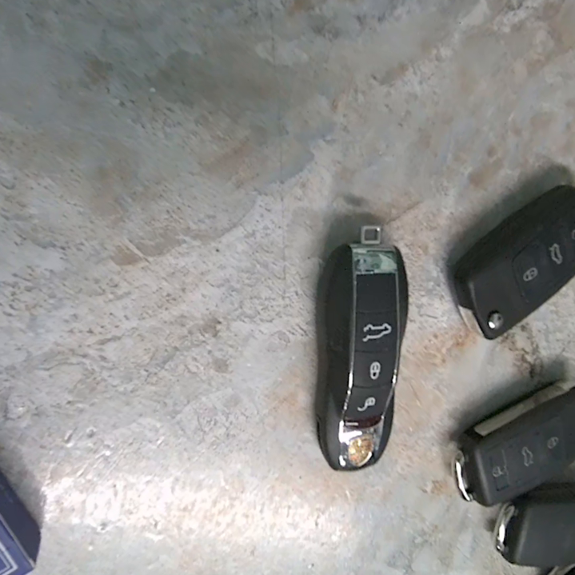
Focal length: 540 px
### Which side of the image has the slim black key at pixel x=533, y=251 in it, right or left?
right

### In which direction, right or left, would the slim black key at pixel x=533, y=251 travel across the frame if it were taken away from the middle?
right

